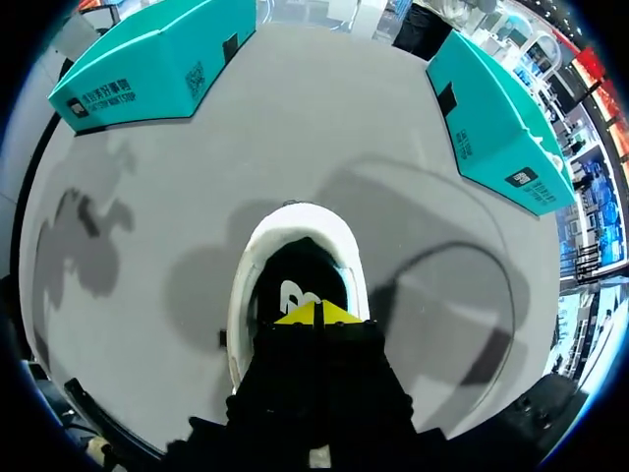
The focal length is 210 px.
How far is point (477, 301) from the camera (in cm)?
22.1
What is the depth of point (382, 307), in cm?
19.9
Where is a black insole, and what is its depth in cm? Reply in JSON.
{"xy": [305, 265], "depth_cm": 11.3}
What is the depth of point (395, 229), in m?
0.22
